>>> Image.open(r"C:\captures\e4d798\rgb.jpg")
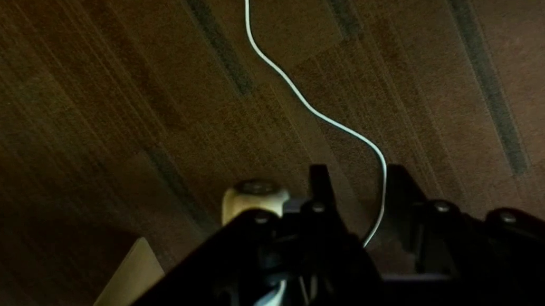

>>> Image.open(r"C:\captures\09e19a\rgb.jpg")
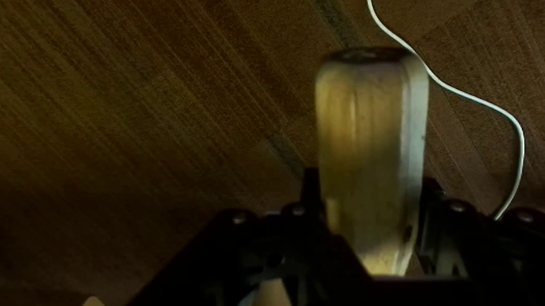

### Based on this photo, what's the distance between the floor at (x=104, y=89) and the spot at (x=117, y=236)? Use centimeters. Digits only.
46.4

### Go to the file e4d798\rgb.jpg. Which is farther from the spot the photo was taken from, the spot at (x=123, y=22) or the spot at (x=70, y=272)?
spot at (x=70, y=272)

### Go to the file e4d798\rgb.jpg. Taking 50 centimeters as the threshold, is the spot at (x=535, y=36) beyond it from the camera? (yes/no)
Yes.

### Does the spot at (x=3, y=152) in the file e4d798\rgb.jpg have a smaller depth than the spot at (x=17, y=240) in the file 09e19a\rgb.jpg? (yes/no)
Yes.

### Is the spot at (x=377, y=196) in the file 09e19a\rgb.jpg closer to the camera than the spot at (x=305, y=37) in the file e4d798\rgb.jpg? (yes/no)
Yes.

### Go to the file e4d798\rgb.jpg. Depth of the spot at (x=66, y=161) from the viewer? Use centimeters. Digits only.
106.6

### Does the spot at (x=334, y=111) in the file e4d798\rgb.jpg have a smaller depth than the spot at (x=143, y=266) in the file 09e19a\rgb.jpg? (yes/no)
Yes.

